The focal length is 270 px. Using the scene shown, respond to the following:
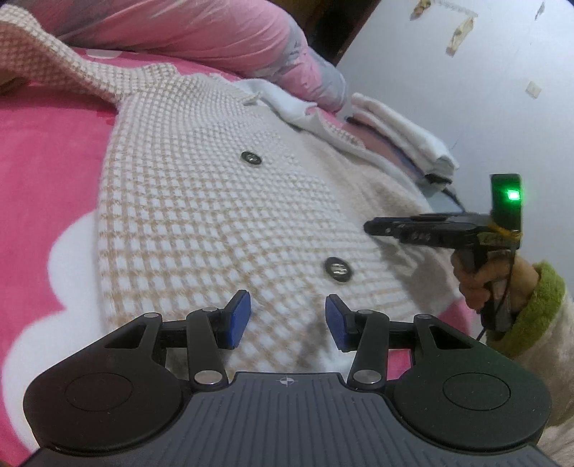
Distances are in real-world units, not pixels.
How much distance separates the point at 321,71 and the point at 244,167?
37.70 inches

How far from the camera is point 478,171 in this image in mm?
1219

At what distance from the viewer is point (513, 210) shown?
18.9cm

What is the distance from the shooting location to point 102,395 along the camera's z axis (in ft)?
0.158

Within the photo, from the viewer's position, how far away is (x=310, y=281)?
20.5 cm

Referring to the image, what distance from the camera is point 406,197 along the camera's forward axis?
16.62 inches

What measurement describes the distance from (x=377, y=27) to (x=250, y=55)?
1.641 metres

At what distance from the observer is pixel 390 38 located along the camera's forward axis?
1520mm

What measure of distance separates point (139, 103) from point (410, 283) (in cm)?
41.1

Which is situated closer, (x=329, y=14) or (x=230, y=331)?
(x=230, y=331)

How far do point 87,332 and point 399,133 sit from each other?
2.228 ft

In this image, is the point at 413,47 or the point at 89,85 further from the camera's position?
the point at 413,47

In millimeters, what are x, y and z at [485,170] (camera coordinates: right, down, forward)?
(1114, -369, 1186)

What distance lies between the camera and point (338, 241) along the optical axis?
28.1 cm

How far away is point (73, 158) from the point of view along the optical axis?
181 millimetres

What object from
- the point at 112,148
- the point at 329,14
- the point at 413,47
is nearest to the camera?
the point at 112,148

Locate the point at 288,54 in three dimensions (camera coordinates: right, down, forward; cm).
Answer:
(-0.2, -65.6, 81.4)

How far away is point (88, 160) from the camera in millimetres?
191

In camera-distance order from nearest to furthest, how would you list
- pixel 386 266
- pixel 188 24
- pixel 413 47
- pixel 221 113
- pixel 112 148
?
pixel 112 148 → pixel 386 266 → pixel 221 113 → pixel 188 24 → pixel 413 47

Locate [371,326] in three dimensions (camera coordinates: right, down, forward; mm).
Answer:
(31, 34, 93)

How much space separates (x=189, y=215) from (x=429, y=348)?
18.2 cm

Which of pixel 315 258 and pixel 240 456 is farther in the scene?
pixel 315 258

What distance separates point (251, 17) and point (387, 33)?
1.585m
